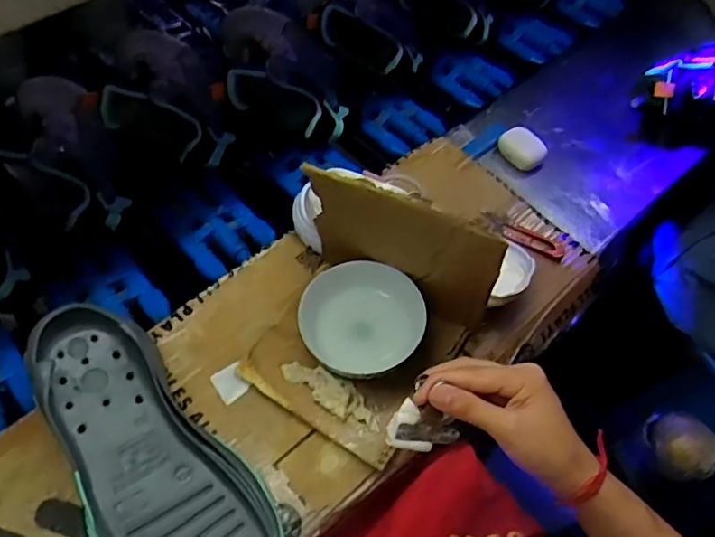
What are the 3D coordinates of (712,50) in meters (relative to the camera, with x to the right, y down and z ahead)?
(0.475, -0.292, 0.738)

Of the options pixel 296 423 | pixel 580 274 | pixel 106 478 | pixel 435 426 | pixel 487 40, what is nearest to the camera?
pixel 435 426

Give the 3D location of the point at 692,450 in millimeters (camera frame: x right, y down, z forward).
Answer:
(487, 264, 804)

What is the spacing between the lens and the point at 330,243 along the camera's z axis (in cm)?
56.9

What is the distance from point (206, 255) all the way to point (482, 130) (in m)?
0.380

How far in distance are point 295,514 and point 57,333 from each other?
0.250m

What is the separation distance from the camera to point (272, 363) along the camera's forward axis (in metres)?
0.551

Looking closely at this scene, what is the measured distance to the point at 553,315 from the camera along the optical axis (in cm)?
59.9

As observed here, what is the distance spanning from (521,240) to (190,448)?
1.268ft

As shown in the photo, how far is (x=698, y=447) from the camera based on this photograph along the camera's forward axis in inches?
31.53

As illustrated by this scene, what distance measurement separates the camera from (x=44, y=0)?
0.358m

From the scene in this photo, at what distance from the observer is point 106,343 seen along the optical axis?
512mm

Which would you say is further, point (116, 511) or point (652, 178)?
point (652, 178)

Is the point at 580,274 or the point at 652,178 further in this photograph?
the point at 652,178

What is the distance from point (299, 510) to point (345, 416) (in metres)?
0.084

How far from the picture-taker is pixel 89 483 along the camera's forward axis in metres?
0.448

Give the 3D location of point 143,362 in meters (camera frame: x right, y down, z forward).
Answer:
(-0.177, 0.078, 0.497)

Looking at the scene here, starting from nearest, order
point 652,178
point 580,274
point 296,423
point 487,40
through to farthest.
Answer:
point 296,423 → point 580,274 → point 652,178 → point 487,40

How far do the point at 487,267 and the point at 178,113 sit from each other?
16.91 inches

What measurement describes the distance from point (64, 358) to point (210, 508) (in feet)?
0.567

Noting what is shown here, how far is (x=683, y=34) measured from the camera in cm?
97.5

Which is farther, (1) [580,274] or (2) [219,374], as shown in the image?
(1) [580,274]

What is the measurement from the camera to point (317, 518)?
0.482 metres
